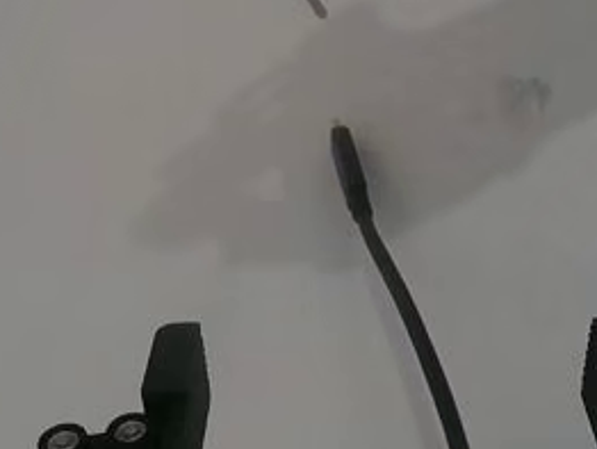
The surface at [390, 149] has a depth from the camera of 288 millimetres.
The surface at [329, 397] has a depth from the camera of 260 millimetres.
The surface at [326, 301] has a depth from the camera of 276 millimetres.
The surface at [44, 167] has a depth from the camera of 380 millimetres.
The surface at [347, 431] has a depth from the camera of 252 millimetres.
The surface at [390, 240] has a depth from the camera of 272 millimetres.
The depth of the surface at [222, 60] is 351 millimetres.
